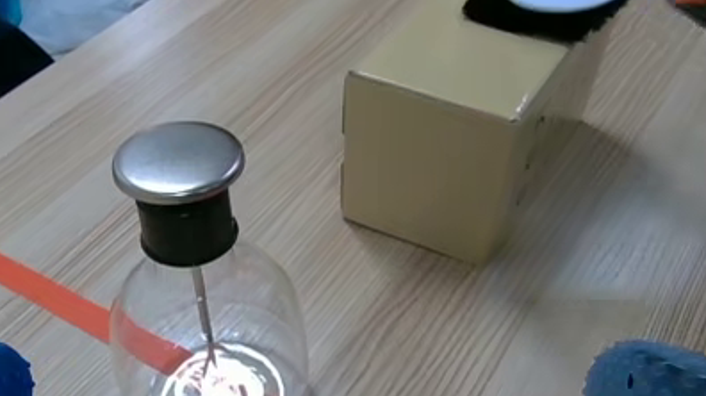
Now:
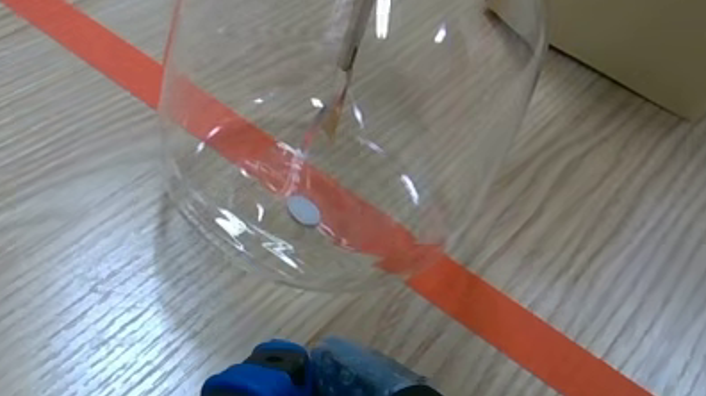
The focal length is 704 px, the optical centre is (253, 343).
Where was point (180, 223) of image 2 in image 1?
out of view
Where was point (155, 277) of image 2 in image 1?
out of view
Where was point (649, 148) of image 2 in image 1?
[448, 297]
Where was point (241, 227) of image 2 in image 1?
out of view
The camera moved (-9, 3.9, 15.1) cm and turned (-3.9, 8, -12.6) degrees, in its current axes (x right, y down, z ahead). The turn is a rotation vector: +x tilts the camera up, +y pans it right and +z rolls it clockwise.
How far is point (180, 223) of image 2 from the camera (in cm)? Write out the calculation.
Match in image 1: out of view, so can't triangulate
Depth ≈ 20.8 cm
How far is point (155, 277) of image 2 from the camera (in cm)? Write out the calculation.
Match in image 1: out of view, so can't triangulate
Depth ≈ 19.5 cm
